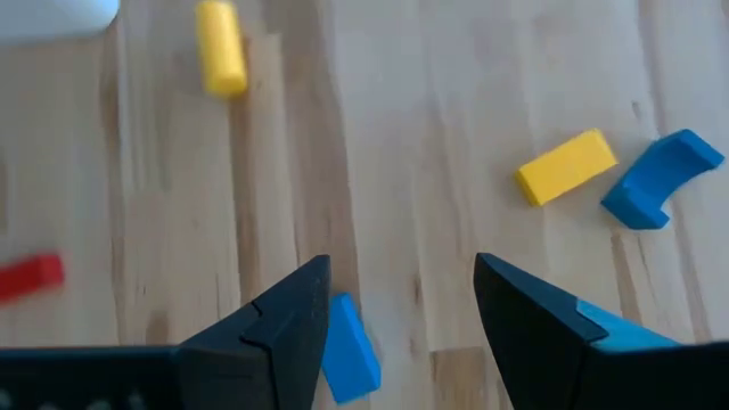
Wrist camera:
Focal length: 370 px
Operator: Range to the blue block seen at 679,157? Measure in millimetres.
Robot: around 239 millimetres
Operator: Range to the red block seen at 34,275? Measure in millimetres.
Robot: around 268 millimetres
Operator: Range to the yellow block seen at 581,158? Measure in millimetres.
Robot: around 250 millimetres
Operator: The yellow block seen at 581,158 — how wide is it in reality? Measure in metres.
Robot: around 0.029 metres
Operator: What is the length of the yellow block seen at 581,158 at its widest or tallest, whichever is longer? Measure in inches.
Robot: around 2.5 inches
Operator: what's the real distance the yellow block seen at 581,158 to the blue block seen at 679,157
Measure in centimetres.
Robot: around 6.0 centimetres
